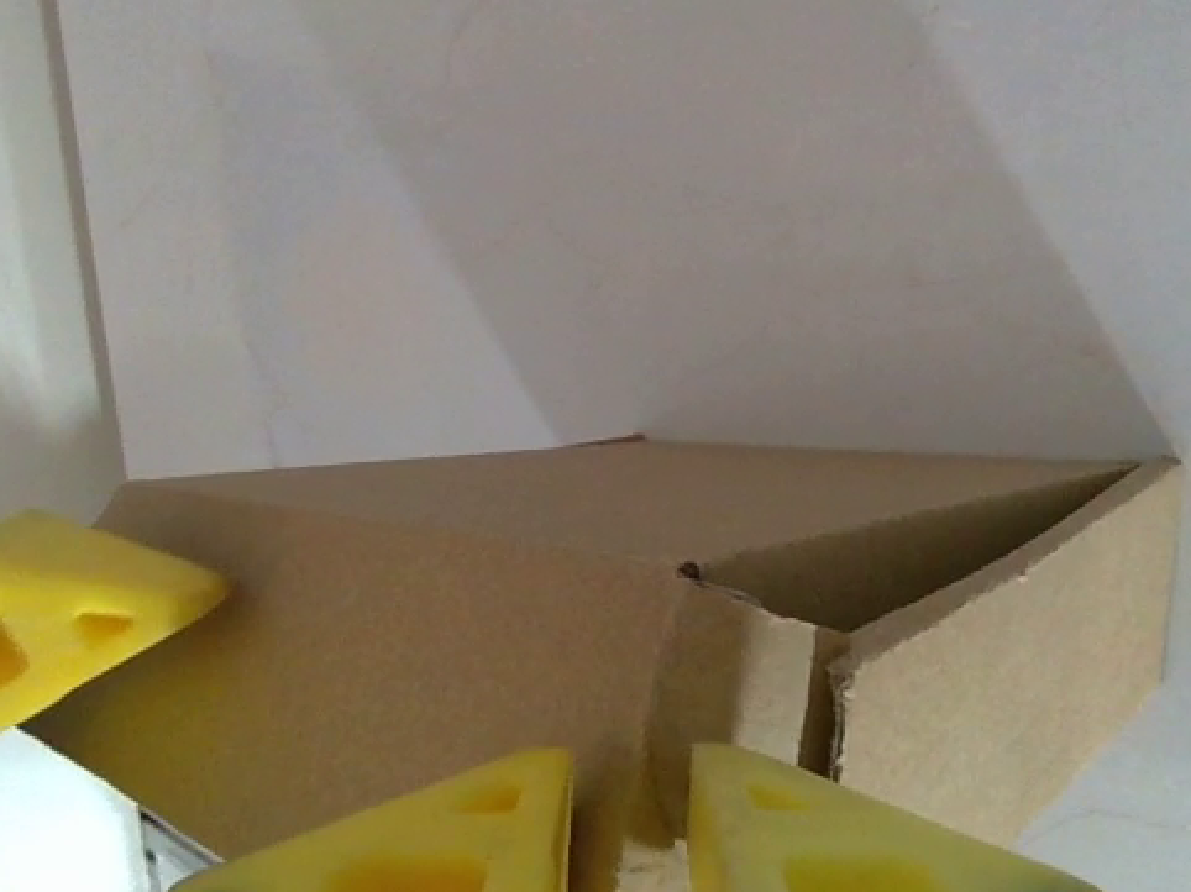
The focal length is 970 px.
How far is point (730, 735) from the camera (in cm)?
9.5
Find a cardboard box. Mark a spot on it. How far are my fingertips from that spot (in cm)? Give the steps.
Where the fingertips would meet: pixel (641, 796), depth ≈ 9.4 cm
Cardboard box: pixel (932, 633), depth ≈ 11.6 cm
Ahead = object depth - fingertip depth = 11.6 - 9.4 = 2.2 cm
Right of the fingertips ≈ 3.5 cm
Down from the fingertips ≈ -1.2 cm
Distance = √(ahead² + right² + down²) = √(2.2² + 3.5² + (-1.2)²) = 4.3 cm
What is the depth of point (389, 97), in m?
0.37
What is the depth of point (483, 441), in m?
0.36
